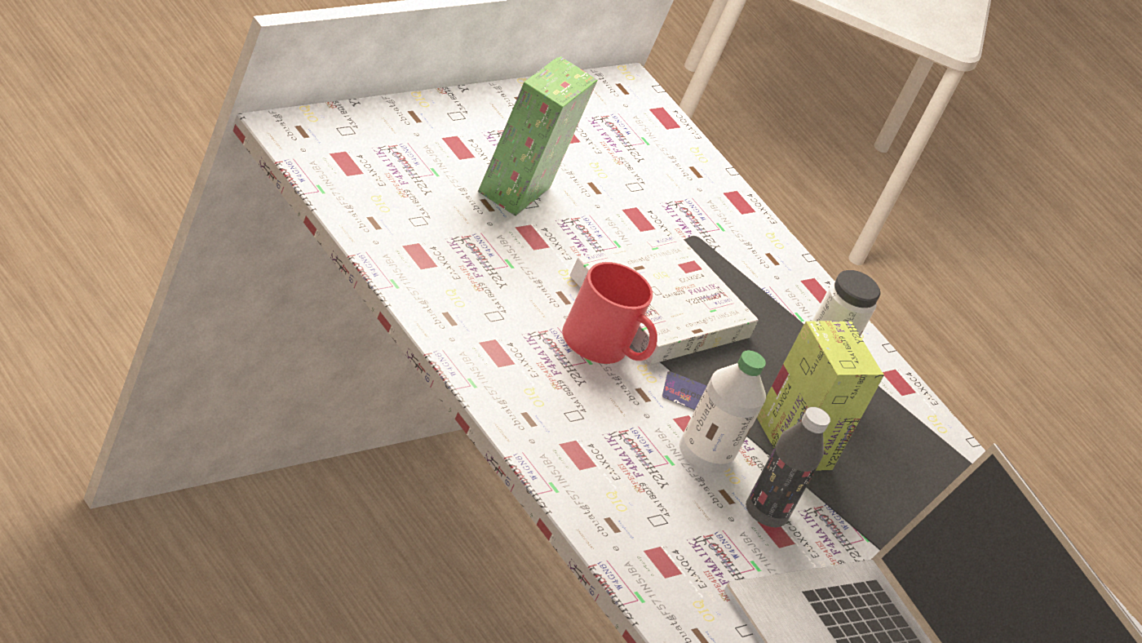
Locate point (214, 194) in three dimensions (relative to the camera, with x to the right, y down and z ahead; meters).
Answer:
(-0.457, -0.163, 4.029)

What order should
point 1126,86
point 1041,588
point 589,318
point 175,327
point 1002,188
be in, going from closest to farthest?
point 1041,588
point 589,318
point 175,327
point 1002,188
point 1126,86

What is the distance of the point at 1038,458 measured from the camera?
5.222m

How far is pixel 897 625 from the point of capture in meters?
3.617

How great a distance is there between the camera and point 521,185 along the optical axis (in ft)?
12.983

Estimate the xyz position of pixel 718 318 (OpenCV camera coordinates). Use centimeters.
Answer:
(18.4, -0.4, 391.2)

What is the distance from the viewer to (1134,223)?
589.5cm

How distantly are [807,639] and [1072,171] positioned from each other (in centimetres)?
258.8

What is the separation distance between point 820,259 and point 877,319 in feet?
0.522

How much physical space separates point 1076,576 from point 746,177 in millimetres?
2109

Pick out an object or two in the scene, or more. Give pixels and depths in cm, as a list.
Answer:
- mug (610, 314): 376.8 cm

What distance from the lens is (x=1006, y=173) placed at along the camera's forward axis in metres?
5.870

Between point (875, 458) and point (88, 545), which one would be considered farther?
point (88, 545)

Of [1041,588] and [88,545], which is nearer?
[1041,588]

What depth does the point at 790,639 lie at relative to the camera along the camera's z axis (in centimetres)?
353.5

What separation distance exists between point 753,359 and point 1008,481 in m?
0.327

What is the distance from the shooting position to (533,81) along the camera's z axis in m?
3.897

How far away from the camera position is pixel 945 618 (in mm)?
3615
